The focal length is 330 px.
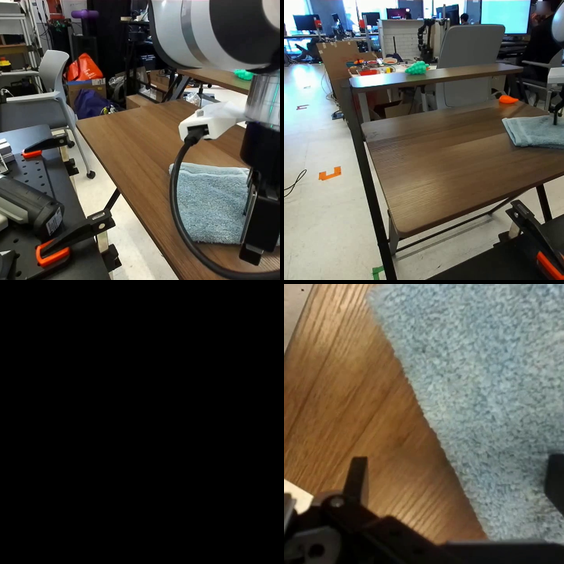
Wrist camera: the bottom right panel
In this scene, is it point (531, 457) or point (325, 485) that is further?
point (325, 485)

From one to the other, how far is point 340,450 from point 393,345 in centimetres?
7.7

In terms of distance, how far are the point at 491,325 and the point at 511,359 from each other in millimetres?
17

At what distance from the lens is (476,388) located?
0.15 meters

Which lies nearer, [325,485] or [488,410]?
[488,410]

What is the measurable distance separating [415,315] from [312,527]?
9.3cm

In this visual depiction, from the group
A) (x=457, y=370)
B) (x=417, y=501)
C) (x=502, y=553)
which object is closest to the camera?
(x=502, y=553)

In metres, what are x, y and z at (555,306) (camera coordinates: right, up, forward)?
(0.052, 0.047, 0.137)

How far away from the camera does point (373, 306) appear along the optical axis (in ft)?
0.46

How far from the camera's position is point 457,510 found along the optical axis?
19.2 cm

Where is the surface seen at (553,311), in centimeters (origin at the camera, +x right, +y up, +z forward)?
(5.2, 4.5, 13.8)

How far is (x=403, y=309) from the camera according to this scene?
0.14 m

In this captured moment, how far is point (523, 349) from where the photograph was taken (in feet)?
0.47

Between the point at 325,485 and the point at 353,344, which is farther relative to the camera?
the point at 325,485

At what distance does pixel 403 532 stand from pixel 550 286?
0.360ft

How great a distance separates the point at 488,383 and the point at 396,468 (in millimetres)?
76

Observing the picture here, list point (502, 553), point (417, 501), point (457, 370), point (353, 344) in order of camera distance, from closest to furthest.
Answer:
point (502, 553) → point (457, 370) → point (353, 344) → point (417, 501)

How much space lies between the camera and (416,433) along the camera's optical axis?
181 millimetres

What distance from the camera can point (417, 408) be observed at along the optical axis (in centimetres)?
17.6

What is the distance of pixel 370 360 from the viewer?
0.17m

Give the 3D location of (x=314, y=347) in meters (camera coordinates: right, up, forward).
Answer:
(-0.058, 0.040, 0.172)

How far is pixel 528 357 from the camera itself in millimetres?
144

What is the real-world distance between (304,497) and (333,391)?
999mm
